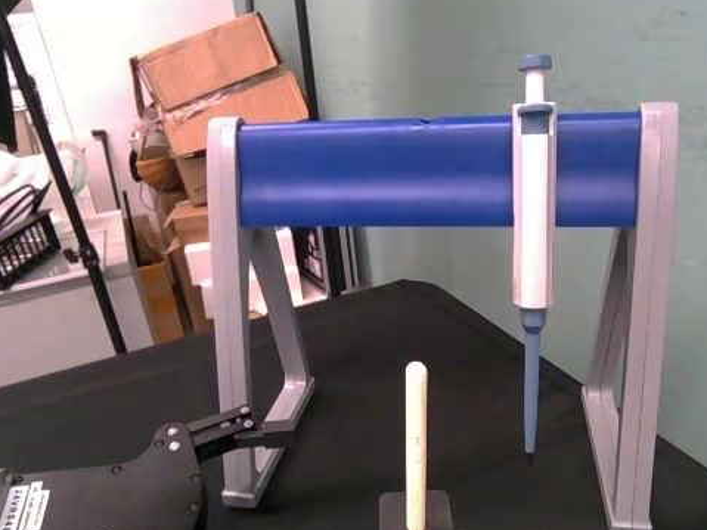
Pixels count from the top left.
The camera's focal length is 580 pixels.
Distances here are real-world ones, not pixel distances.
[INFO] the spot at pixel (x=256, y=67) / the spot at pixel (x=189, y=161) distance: 12.8 inches.
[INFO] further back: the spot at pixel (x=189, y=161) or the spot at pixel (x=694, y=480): The spot at pixel (x=189, y=161).
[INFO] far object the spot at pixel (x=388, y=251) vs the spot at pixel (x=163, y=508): The spot at pixel (x=388, y=251).
